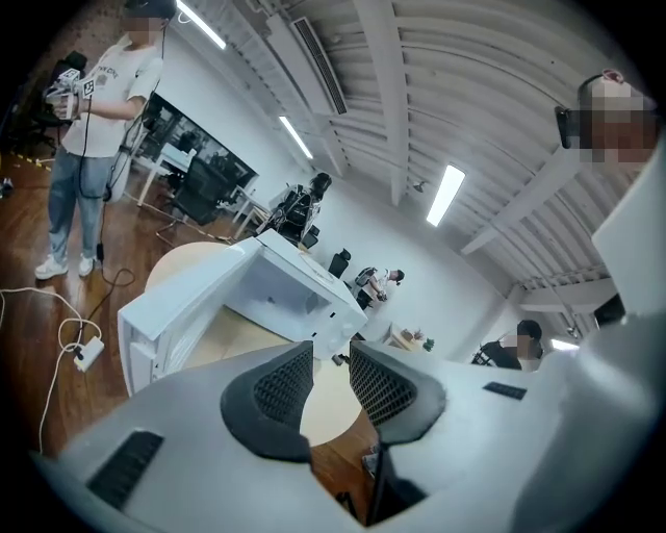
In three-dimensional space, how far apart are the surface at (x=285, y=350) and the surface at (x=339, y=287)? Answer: about 1.8 ft
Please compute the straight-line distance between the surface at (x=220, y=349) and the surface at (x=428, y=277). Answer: about 10.4 ft
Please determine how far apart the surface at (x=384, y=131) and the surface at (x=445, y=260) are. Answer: about 8.2 ft
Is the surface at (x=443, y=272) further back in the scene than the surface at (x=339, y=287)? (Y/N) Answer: Y
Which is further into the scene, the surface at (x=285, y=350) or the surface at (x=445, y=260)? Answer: the surface at (x=445, y=260)
